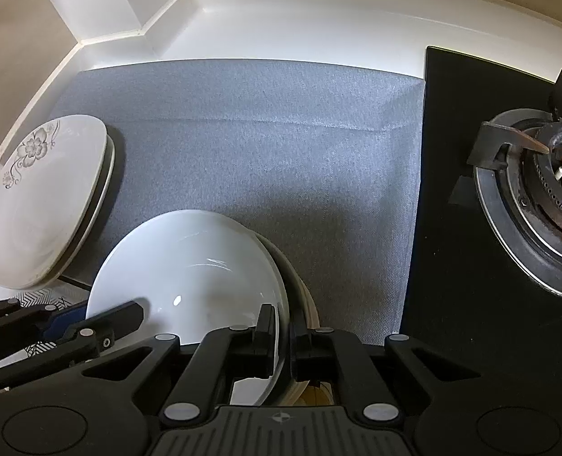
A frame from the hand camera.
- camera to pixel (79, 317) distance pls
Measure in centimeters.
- 15.2 cm from the camera.
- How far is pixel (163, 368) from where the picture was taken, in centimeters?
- 7.8 cm.
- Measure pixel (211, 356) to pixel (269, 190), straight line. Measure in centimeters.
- I'd say 22.1 cm.
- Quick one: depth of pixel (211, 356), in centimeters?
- It's 8.0 cm away.
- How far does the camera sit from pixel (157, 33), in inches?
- The camera is 15.9 in from pixel (157, 33).
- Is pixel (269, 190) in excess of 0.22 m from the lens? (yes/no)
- yes
